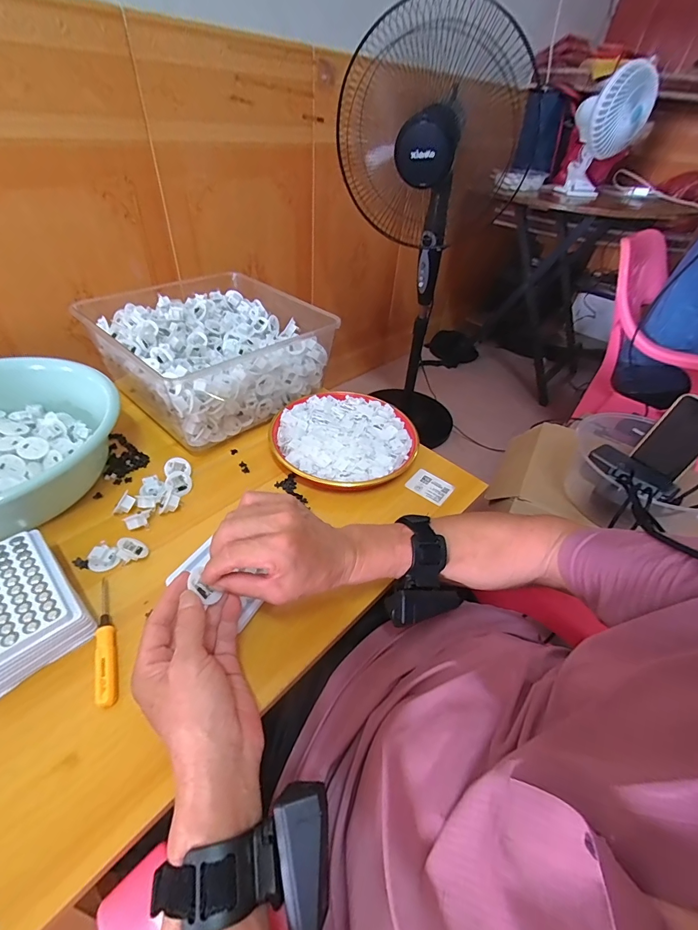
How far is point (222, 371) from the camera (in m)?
0.623
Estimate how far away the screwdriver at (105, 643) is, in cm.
37.9
